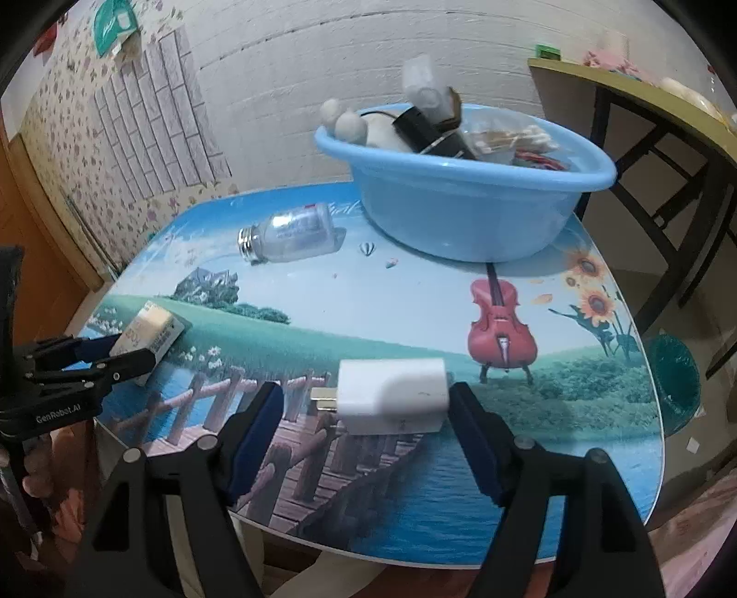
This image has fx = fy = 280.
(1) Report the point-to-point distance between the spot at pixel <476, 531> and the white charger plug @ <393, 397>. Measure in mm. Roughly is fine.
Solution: about 79 millimeters
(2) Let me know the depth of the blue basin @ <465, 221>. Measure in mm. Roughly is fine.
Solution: about 160 millimeters
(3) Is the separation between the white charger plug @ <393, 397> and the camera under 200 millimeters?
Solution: yes
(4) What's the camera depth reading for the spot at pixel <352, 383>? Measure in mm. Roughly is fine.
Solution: about 112 millimeters
